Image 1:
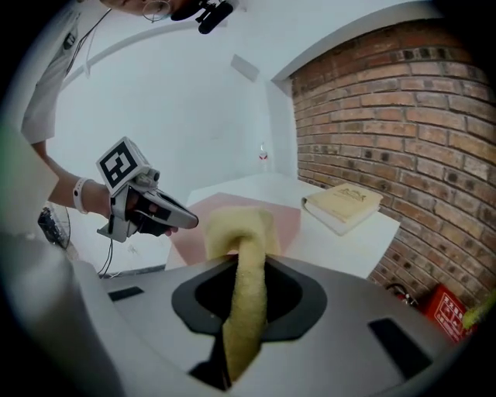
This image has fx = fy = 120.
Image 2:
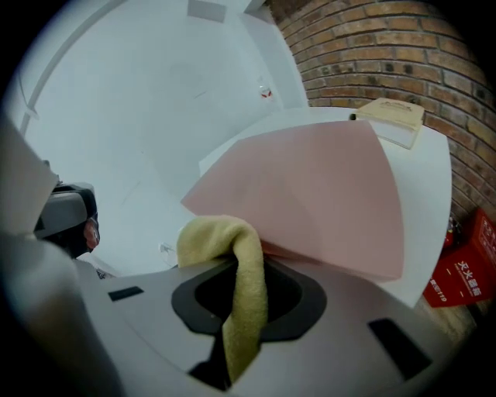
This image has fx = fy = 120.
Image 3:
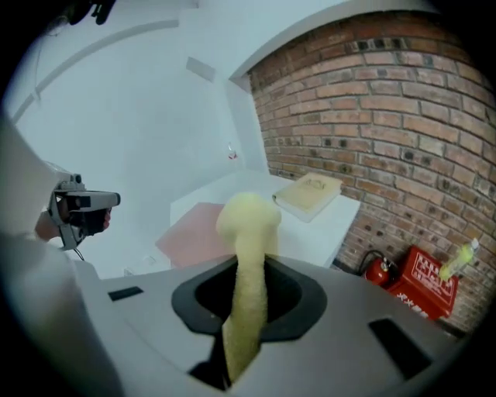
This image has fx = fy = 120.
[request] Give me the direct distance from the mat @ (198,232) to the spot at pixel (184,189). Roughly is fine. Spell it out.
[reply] sixty-four centimetres
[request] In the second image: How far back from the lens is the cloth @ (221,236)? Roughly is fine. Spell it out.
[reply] nine centimetres
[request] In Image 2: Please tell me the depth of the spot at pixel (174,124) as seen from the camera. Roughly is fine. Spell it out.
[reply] fifty-four centimetres
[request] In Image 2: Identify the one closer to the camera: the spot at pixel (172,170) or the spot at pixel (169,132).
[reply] the spot at pixel (169,132)
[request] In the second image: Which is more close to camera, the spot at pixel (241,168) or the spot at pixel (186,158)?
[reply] the spot at pixel (241,168)
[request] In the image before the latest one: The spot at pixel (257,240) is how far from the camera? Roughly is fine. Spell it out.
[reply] nine centimetres
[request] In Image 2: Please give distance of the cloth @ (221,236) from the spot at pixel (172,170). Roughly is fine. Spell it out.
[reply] seventy-seven centimetres
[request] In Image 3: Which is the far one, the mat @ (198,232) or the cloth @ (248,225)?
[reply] the mat
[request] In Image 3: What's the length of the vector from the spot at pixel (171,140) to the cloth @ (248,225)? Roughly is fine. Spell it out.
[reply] eighty-nine centimetres
